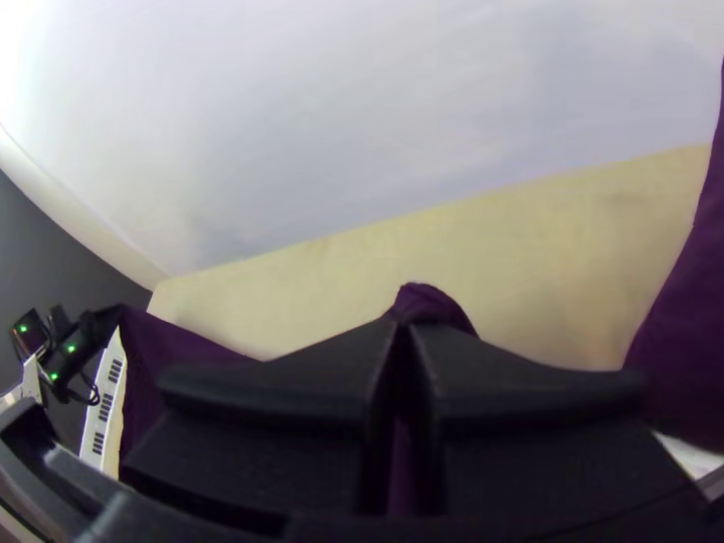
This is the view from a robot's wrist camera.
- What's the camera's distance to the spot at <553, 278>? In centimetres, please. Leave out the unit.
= 20.4
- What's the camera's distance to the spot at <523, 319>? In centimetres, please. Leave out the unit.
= 20.6
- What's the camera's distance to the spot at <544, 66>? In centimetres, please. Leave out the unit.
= 25.8
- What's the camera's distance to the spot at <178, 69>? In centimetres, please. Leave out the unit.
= 35.4
